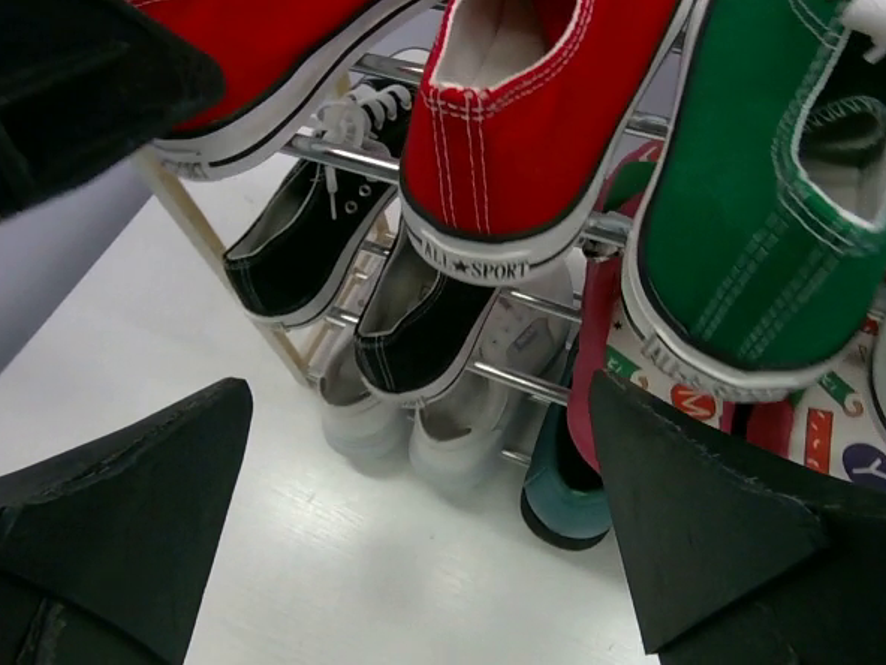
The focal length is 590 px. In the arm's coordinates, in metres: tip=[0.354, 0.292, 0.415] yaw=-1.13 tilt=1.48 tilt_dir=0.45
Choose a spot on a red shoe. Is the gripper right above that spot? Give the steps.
Red shoe: at (541, 66)
Spot straight below the gripper: (484, 613)
Error right in the picture ≈ 0.038 m
Error up in the picture ≈ 0.077 m
Picture right, in the arm's axes = (cos(yaw), sin(yaw)) = (cos(-1.13), sin(-1.13)) = (0.427, -0.904)
Picture up, in the arm's axes = (-sin(yaw), cos(yaw)) = (0.904, 0.427)
Move = error right * picture right + error up * picture up = 0.038 * (0.427, -0.904) + 0.077 * (0.904, 0.427) = (0.086, -0.001) m
New position = tip + move = (0.354, 0.292) + (0.086, -0.001) = (0.440, 0.291) m
Length of the move = sqrt(0.086^2 + (-0.001)^2) = 0.086 m
Lined up (within 0.02 m)? 0.086 >= 0.02, so no
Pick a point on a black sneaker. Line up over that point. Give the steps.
Black sneaker: at (424, 319)
Spot straight below the gripper: (484, 613)
Error right in the picture ≈ -0.015 m
Error up in the picture ≈ 0.106 m
Picture right, in the arm's axes = (cos(yaw), sin(yaw)) = (cos(-1.13), sin(-1.13)) = (0.427, -0.904)
Picture up, in the arm's axes = (-sin(yaw), cos(yaw)) = (0.904, 0.427)
Move = error right * picture right + error up * picture up = -0.015 * (0.427, -0.904) + 0.106 * (0.904, 0.427) = (0.089, 0.059) m
New position = tip + move = (0.354, 0.292) + (0.089, 0.059) = (0.443, 0.351) m
Length of the move = sqrt(0.089^2 + 0.059^2) = 0.107 m
Lined up before the move (within 0.02 m)? 0.107 >= 0.02, so no
